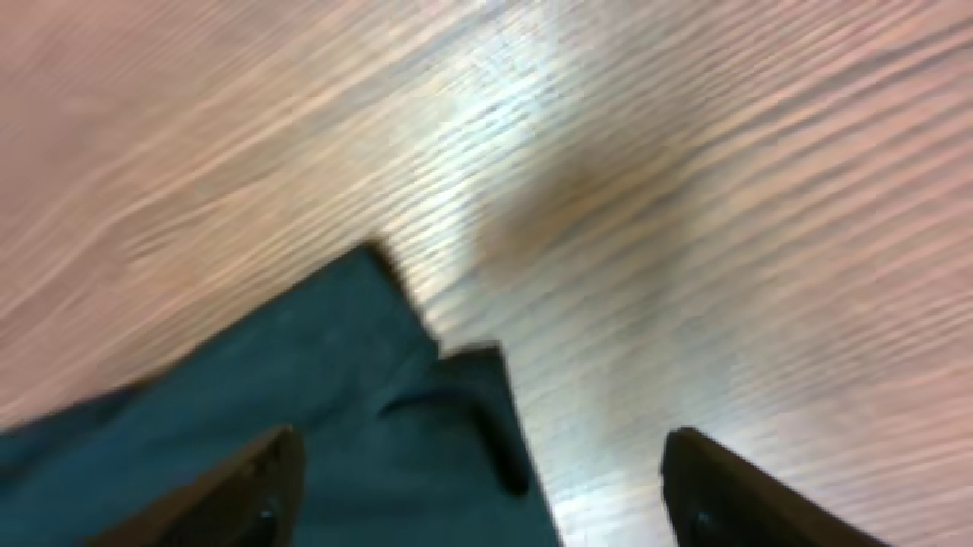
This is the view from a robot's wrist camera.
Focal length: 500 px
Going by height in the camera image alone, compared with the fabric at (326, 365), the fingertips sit lower.
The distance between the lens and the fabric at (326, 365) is 239 mm.
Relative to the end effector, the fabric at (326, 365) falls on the left.
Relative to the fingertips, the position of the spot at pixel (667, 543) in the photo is lower.
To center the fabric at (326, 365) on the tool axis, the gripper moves 76 mm to the left and 69 mm down.
